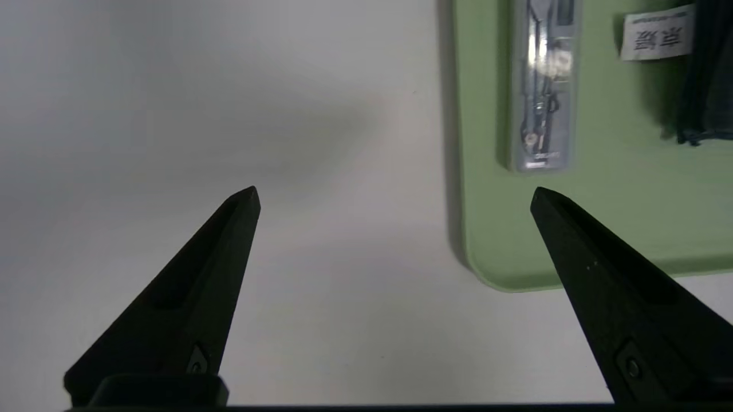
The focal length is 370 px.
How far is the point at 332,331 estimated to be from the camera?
0.834 ft

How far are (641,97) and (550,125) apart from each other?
0.061 meters

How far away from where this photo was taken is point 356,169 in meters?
0.231

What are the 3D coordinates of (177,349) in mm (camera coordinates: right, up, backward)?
(-34, -26, -67)

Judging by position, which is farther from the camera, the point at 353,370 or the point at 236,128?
the point at 353,370

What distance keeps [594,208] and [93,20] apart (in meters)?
0.324

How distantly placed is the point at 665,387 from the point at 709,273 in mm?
241

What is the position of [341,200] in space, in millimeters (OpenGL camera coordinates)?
(-16, 5, -235)

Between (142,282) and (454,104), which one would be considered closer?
(454,104)

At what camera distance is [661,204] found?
0.235 meters

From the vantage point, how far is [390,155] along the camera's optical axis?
229 mm

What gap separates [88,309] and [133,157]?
0.112 metres

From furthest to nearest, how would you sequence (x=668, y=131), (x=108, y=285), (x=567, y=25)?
(x=108, y=285) → (x=668, y=131) → (x=567, y=25)

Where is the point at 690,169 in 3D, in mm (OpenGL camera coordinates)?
(205, 25, -230)

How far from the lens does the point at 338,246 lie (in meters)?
0.241

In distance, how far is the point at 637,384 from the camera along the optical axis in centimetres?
7.5

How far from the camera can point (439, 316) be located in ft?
0.827

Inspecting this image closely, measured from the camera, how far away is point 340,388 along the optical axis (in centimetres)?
26.4

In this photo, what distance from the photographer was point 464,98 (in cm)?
22.0

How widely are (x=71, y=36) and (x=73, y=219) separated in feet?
0.365

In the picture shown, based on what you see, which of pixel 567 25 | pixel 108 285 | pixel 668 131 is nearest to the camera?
pixel 567 25

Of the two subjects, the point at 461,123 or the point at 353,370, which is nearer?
the point at 461,123

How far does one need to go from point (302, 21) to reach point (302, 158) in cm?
7.9
